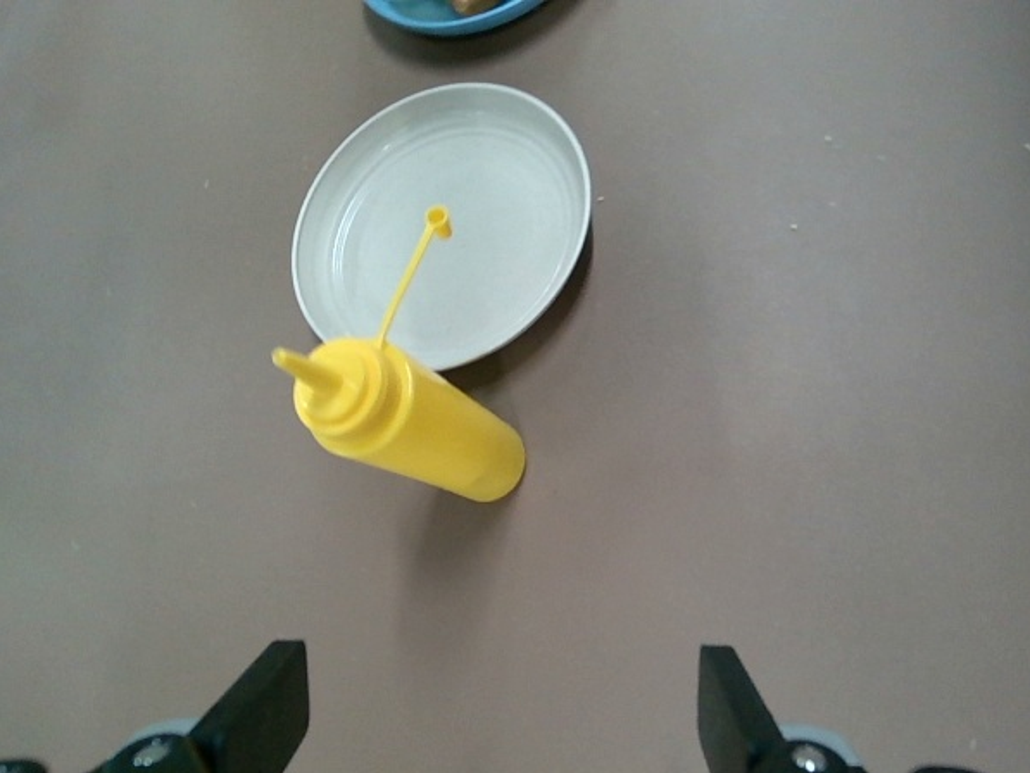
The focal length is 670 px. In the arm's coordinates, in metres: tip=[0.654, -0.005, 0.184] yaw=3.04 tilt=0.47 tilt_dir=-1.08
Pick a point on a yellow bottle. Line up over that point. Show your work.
Yellow bottle: pixel (373, 406)
Where the gripper would land: (631, 629)
Offset right in the image ≈ -0.067 m
Offset up in the image ≈ 0.084 m
Image right, in the arm's axes = (cos(yaw), sin(yaw)) = (cos(3.04), sin(3.04)) = (-0.995, 0.101)
Image up, in the arm's axes = (-sin(yaw), cos(yaw)) = (-0.101, -0.995)
Move = offset right × image right + offset up × image up = -0.067 × (-0.995, 0.101) + 0.084 × (-0.101, -0.995) = (0.058, -0.090) m
Target = tip + move = (0.654, -0.005) + (0.058, -0.090) = (0.712, -0.095) m
Distance to move = √(0.058² + (-0.090)²) = 0.107 m
Already lined up (within 0.02 m)? 0.107 ≥ 0.02, so no
